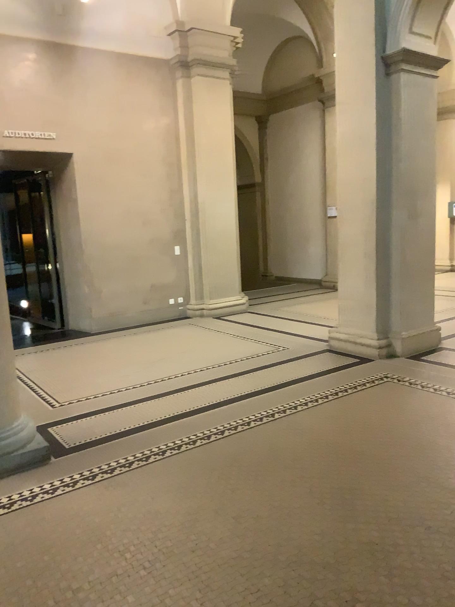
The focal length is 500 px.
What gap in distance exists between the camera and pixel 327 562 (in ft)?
7.50

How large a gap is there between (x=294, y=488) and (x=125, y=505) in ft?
3.16

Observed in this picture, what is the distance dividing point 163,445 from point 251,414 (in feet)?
2.68

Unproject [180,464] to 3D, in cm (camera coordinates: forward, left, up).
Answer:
(328, 30, -109)

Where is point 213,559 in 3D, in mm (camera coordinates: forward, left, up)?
(2340, 61, -1218)

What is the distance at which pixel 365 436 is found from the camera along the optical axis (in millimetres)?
3570

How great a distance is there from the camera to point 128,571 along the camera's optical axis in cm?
230

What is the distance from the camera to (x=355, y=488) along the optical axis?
288 cm

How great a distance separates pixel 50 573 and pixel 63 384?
2682 millimetres

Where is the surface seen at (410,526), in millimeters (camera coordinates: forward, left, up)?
(2504, -910, -1139)

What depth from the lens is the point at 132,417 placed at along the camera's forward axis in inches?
163

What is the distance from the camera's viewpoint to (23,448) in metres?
3.39

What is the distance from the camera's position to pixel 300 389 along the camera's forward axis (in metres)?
4.57

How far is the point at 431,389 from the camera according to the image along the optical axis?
434 cm

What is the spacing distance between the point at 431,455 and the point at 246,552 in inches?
58.5

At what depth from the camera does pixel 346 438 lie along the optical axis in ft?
11.7
